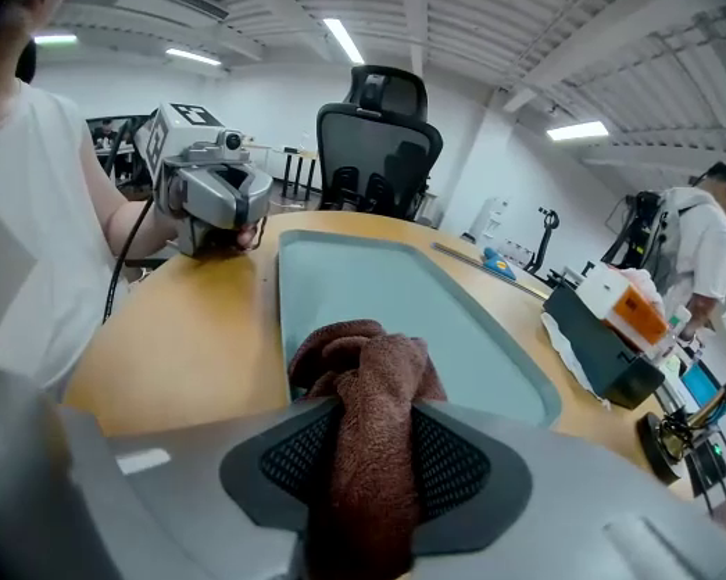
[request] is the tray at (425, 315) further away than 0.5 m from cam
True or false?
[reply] false
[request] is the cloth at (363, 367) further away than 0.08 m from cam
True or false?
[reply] true
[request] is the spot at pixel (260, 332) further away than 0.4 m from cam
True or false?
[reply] false
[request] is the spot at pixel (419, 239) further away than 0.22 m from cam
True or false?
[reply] true
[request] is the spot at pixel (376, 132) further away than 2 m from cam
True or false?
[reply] false
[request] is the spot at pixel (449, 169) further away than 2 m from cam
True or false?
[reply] true
